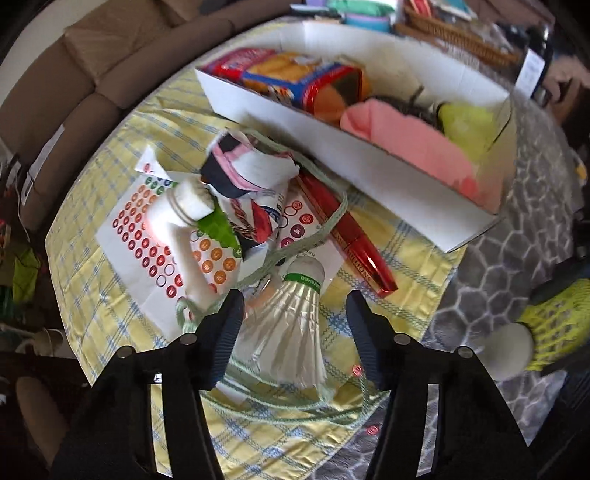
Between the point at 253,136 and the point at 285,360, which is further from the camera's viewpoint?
the point at 253,136

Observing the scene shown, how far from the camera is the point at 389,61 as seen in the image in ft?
0.584

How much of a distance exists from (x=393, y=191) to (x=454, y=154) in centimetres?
8.0

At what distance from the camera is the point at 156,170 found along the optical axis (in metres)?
0.190

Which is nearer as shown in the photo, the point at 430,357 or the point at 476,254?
the point at 430,357

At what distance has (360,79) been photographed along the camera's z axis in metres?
0.153

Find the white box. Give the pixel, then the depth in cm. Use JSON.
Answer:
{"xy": [387, 170], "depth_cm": 12.0}

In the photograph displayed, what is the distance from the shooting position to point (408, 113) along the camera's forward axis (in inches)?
7.68

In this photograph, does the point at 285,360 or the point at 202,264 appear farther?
the point at 202,264

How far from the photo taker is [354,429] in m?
0.115

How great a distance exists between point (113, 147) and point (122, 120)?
9.0 centimetres

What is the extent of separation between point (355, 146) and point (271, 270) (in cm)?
9.4

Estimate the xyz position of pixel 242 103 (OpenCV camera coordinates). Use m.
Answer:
(-0.045, -0.118, 0.171)

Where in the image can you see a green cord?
(295, 402)

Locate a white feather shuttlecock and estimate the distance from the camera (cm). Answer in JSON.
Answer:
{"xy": [291, 321], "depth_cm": 12.6}

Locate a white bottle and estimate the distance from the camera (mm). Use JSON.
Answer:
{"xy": [184, 229], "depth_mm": 166}

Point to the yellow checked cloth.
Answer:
[92, 206]

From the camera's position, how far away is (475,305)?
13.3 centimetres

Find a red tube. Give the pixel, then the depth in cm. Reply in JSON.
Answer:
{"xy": [350, 236], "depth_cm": 15.2}

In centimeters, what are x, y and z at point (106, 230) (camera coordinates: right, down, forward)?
(-22.8, -1.0, 20.8)

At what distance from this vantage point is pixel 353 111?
0.158 meters

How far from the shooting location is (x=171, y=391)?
0.161 feet

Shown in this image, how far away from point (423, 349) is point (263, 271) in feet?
0.343
